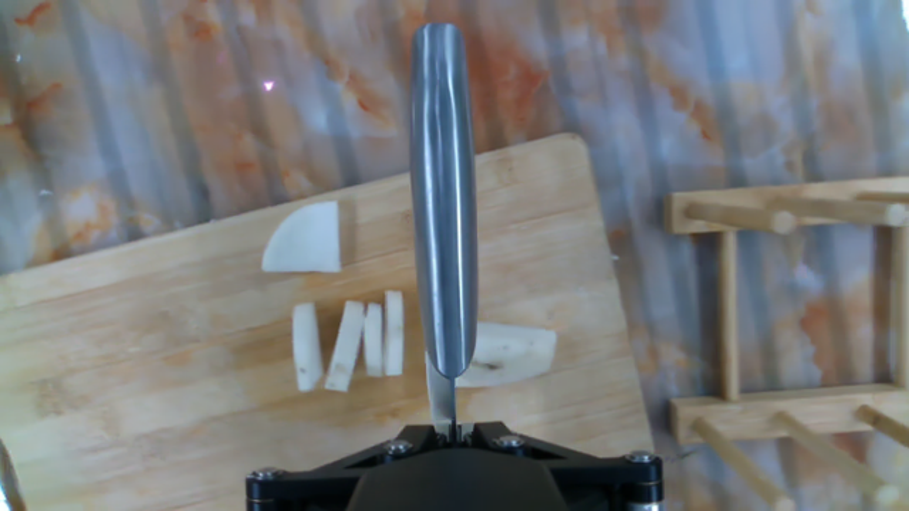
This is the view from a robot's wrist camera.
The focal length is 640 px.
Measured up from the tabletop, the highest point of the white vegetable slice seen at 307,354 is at 5 centimetres.
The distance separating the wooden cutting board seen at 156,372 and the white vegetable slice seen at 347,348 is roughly 11 centimetres.
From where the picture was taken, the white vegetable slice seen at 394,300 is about 32 centimetres away.
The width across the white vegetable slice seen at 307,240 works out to 3 centimetres.
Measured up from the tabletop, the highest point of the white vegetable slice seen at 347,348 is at 5 centimetres.
